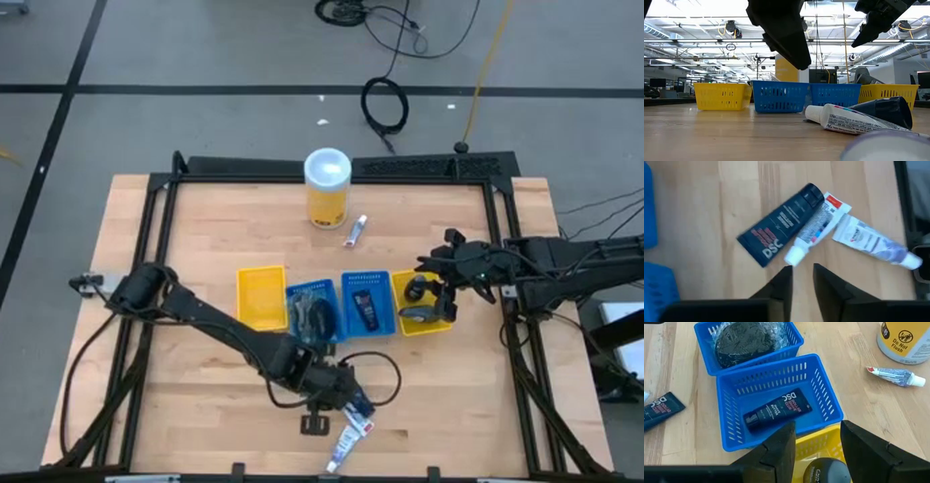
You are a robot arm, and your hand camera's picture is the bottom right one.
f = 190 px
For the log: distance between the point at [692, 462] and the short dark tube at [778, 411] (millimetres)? ~141 millimetres
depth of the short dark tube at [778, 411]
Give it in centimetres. ~27.7 centimetres
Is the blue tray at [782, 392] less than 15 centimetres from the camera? No
